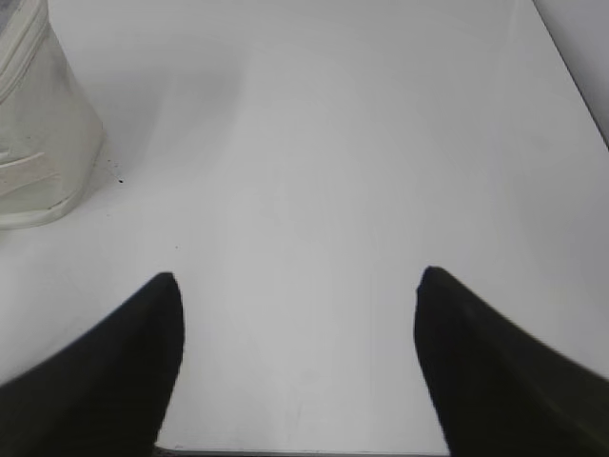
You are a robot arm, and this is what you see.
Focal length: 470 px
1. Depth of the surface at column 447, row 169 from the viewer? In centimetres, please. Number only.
43.0
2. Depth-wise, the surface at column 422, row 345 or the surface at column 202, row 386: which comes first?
surface at column 422, row 345
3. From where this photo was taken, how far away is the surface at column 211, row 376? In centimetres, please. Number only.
32.2
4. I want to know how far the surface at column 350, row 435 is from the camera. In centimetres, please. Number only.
29.9
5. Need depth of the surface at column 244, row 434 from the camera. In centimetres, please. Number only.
30.0
